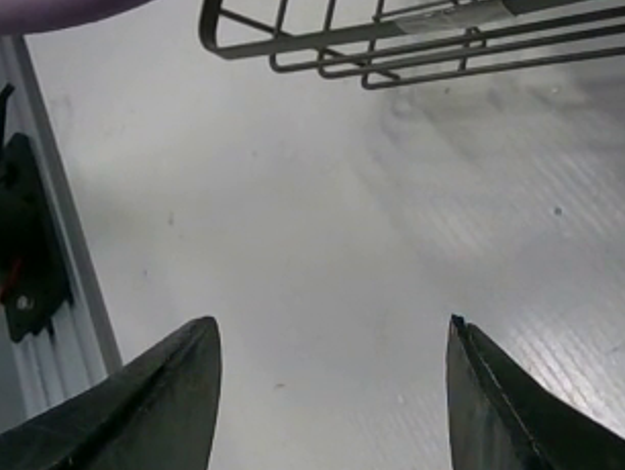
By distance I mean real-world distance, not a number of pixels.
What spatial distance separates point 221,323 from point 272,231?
0.064 metres

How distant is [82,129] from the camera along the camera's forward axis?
0.674m

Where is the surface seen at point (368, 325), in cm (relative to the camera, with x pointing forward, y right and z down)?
(40.6, 2.9, 4.6)

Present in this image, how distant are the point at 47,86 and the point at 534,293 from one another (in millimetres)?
545

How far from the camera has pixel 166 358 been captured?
12.0 cm

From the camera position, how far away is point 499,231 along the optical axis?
1.204 ft

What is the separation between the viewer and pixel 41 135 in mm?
711

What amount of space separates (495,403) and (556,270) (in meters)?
0.256

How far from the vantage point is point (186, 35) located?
1.972ft

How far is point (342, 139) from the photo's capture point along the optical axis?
456 millimetres

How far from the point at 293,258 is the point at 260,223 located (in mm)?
39

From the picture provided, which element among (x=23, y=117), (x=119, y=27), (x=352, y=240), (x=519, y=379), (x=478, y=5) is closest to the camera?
(x=519, y=379)

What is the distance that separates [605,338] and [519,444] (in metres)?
0.252

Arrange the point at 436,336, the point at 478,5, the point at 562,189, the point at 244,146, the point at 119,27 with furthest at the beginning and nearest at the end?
the point at 119,27 > the point at 244,146 > the point at 436,336 > the point at 562,189 > the point at 478,5

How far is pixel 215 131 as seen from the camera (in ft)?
1.782

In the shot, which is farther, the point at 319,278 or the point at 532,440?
the point at 319,278

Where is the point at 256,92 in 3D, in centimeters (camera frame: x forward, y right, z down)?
(52.3, -3.6, -9.1)

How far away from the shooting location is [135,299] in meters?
0.556

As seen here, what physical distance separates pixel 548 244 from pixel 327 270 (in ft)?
0.431

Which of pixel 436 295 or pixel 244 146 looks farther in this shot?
pixel 244 146

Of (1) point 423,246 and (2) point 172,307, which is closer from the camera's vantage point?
(1) point 423,246

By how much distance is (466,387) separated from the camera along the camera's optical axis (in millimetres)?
115

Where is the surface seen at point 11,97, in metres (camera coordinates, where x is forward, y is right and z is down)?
(0.776, -0.284, -0.130)
